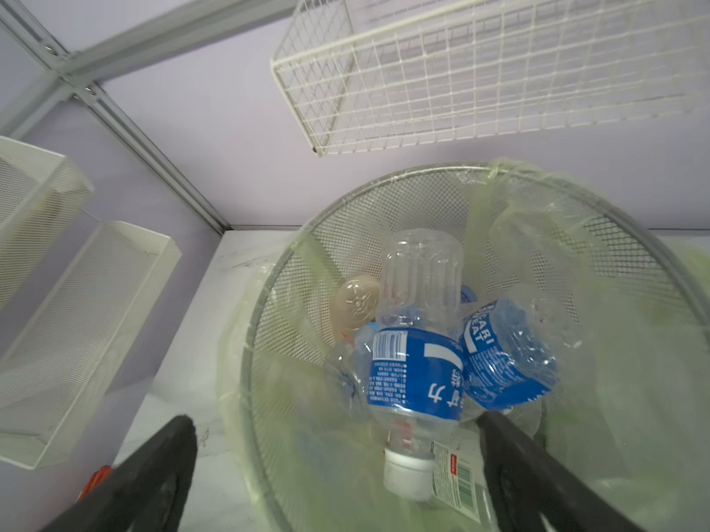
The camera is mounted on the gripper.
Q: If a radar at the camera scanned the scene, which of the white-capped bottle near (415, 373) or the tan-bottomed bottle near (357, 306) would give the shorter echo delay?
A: The white-capped bottle
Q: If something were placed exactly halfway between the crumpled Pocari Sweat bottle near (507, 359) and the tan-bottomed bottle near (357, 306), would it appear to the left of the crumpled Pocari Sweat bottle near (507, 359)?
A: Yes
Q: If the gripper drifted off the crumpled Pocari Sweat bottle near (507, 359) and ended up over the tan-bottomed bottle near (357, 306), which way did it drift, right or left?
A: Left
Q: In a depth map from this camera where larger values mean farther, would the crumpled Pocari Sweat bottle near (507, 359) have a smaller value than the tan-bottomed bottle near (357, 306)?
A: Yes
